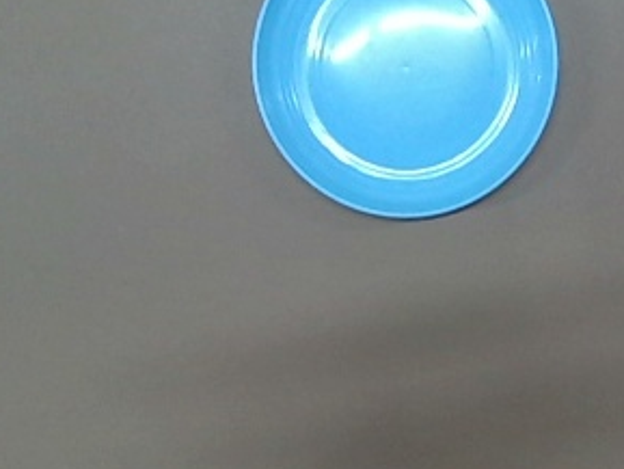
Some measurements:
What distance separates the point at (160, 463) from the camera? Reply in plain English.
Looking through the camera, the point at (160, 463) is about 61.6 centimeters away.
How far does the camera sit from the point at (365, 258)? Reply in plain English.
By my estimate, the point at (365, 258) is 57.7 centimeters from the camera.
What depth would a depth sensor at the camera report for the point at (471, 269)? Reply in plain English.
Along the camera's viewing axis, the point at (471, 269) is 56.7 centimeters out.
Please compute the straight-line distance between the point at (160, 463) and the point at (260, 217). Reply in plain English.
The direct distance between the point at (160, 463) and the point at (260, 217) works out to 19.2 centimeters.
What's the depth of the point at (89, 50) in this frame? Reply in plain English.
In this image, the depth of the point at (89, 50) is roughly 58.7 centimeters.
